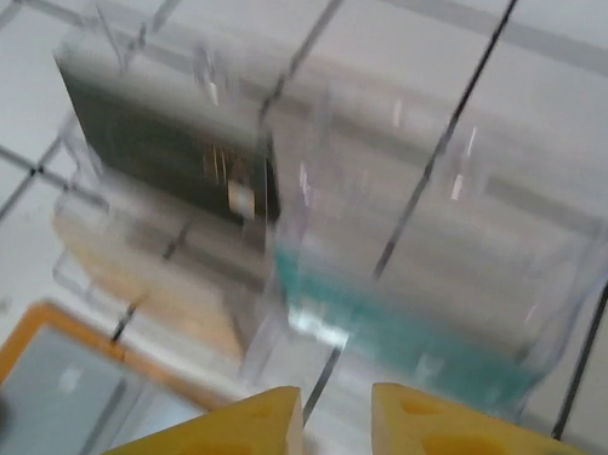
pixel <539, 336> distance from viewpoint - 21.1 centimeters
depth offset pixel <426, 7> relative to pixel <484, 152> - 4.1 centimeters
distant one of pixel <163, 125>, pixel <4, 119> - Pixel <4, 119>
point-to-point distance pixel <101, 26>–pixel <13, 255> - 15.7 centimeters
